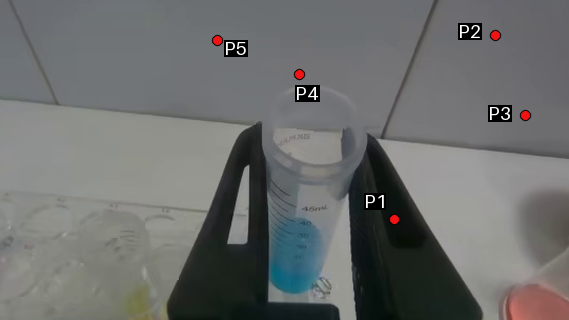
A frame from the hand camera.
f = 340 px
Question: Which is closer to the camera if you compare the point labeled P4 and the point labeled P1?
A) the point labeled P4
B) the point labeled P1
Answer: B)

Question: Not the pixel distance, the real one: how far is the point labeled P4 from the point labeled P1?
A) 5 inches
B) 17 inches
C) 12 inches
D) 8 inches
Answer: C)

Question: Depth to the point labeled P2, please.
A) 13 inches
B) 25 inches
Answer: A)

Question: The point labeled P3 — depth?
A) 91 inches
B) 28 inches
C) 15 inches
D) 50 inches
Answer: C)

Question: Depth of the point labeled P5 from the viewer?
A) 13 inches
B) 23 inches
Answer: A)

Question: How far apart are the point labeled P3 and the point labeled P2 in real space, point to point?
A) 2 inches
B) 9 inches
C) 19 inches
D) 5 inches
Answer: D)

